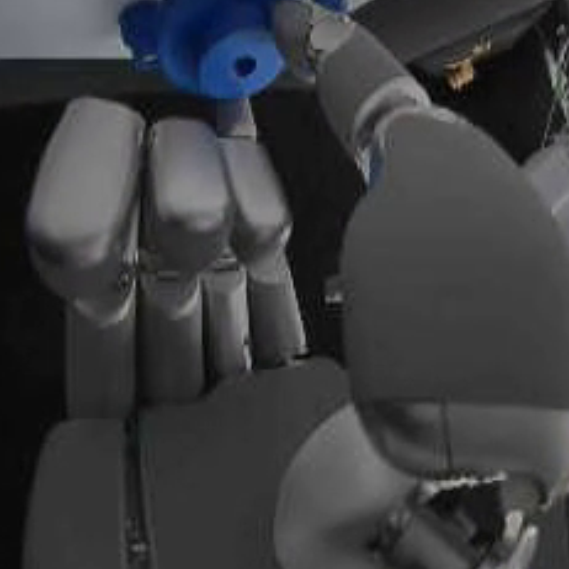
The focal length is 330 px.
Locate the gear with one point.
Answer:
[230, 30]

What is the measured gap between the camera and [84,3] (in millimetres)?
99

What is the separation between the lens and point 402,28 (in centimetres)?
30.7

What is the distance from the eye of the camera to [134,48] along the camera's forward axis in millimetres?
121

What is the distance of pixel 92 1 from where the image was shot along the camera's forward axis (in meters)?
0.099

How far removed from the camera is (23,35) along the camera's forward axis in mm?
97

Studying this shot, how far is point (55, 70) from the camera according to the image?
0.463ft

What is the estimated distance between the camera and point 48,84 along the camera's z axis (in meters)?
0.153

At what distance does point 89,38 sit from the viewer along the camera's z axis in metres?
0.123
